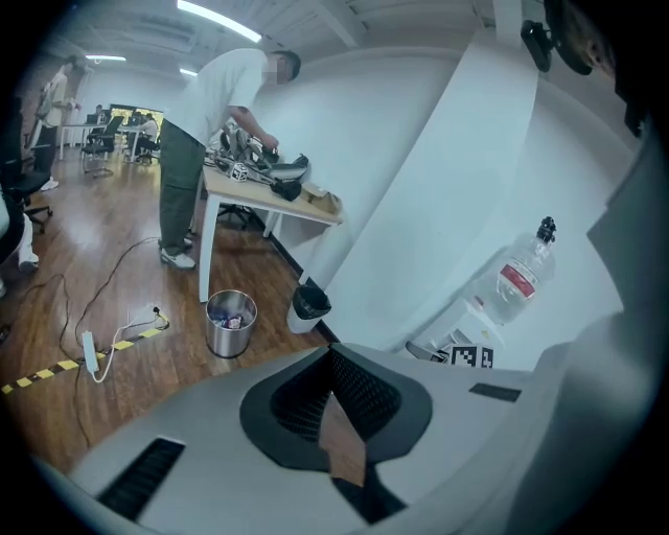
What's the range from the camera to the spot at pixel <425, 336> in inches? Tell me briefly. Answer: Approximately 30.9 inches.
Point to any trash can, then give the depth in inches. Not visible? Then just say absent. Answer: <231, 323>, 32.2 inches
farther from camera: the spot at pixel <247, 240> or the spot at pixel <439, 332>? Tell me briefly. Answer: The spot at pixel <247, 240>, it's more distant.
